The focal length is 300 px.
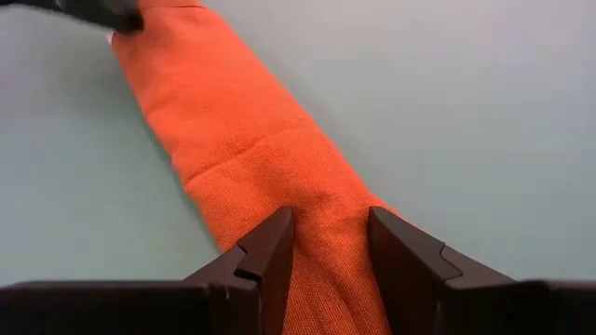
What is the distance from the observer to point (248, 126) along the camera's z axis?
0.136 meters

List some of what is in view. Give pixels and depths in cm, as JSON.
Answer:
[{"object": "towel", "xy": [252, 148], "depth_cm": 13.1}]

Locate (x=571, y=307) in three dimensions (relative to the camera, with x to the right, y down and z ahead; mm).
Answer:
(31, 16, 34)

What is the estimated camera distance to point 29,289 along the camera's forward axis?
3.5 centimetres

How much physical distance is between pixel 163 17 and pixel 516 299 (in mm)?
186

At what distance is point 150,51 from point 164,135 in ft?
0.165

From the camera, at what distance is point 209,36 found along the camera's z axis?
6.30 inches

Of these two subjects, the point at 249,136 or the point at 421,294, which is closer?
the point at 421,294

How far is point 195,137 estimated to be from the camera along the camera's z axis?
0.139 meters

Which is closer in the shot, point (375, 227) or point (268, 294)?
point (268, 294)

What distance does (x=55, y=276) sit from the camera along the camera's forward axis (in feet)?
0.396

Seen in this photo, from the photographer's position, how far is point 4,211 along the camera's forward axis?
13.7cm

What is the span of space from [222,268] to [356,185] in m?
0.072

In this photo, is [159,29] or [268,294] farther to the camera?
[159,29]

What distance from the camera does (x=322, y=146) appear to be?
0.427ft

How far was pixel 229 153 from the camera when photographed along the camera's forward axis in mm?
133

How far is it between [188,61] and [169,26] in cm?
2.4

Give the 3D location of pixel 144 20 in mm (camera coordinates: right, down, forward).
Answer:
(-83, -79, 160)
